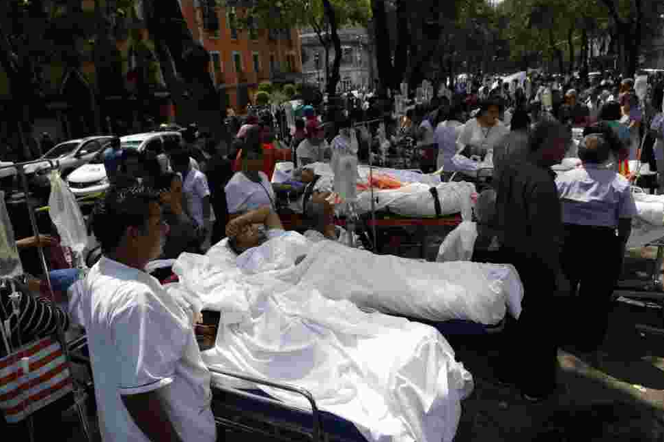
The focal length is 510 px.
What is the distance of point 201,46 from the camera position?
9.31 meters

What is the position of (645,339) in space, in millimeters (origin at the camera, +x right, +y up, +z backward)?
(2690, -1017, -4335)

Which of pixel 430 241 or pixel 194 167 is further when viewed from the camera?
pixel 430 241

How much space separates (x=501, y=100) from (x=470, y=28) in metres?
34.9

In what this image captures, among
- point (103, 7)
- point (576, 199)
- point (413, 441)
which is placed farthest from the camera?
point (103, 7)

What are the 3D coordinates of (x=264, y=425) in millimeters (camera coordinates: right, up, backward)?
(-371, -1132, -2798)

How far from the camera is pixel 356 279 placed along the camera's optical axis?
385 cm

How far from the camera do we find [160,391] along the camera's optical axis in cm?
182

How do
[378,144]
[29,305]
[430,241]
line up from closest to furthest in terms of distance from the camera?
[29,305] → [430,241] → [378,144]

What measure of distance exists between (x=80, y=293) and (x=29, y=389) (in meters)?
1.05

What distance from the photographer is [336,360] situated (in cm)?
279

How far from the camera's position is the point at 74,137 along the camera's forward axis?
79.5 ft

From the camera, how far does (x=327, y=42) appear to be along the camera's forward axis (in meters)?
29.6

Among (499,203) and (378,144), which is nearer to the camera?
(499,203)

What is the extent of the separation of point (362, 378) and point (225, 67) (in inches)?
1527

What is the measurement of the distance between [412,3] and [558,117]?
26.3 feet

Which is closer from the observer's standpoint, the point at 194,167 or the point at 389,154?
the point at 194,167

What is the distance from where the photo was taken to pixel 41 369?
2.80 meters

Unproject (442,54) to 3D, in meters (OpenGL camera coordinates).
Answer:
(6.51, 9.86, -29.76)

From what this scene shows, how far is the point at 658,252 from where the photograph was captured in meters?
4.92

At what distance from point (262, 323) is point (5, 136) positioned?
45.9ft

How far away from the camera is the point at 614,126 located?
566 centimetres

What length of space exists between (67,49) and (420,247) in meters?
18.2
